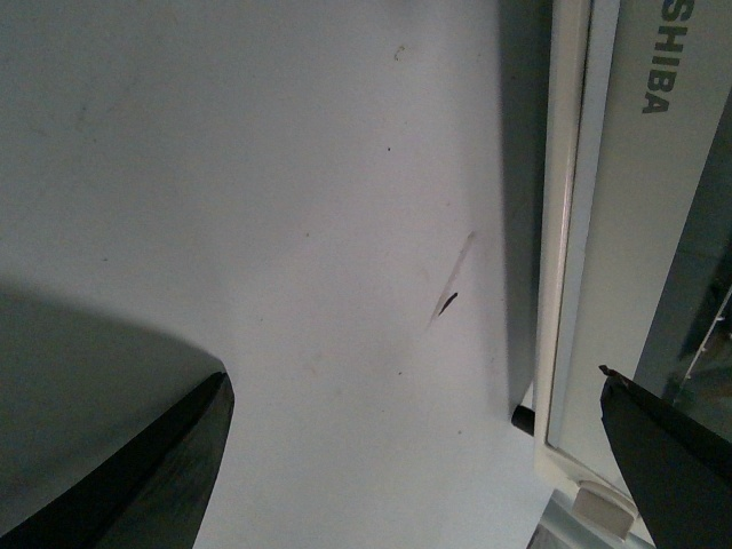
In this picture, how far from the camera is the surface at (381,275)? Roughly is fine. It's roughly 13 cm from the lens.
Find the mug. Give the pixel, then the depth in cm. No mug in view, so I can't say.
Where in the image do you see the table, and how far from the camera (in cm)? (286,170), 9 cm
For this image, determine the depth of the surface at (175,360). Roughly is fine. Estimated at 9 cm.
